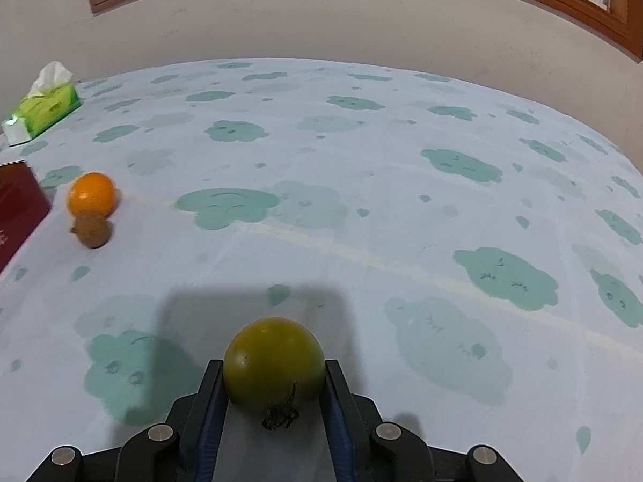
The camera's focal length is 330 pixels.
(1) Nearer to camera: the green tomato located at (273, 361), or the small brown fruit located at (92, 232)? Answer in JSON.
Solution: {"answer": "green tomato"}
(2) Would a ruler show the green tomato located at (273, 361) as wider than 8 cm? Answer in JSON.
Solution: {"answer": false}
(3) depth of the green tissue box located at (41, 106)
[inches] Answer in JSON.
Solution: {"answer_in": 15.4}
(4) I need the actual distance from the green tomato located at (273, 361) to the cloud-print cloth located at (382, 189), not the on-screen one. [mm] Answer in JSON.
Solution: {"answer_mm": 157}
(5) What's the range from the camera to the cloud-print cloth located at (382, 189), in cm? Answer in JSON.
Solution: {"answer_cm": 20.7}
